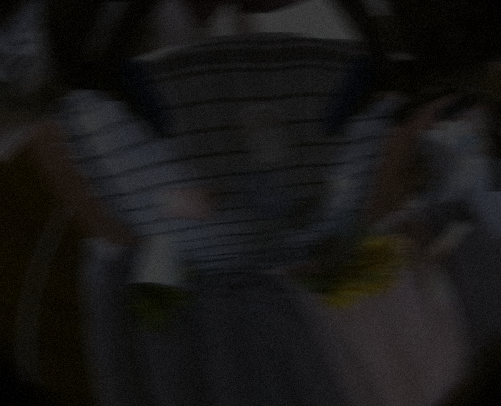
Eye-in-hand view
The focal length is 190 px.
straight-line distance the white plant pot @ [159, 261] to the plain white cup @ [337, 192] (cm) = 47.5
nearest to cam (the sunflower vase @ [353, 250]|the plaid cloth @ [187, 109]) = plaid cloth
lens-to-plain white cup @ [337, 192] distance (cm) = 40.8
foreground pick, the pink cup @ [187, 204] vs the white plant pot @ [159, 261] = pink cup
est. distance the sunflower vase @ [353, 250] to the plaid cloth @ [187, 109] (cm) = 51.0
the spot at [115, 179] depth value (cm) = 36.3
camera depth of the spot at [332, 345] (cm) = 41.5
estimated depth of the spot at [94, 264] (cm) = 44.5
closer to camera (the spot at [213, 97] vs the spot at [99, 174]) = spot at [213, 97]
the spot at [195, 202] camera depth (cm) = 36.7
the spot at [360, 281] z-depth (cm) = 36.7
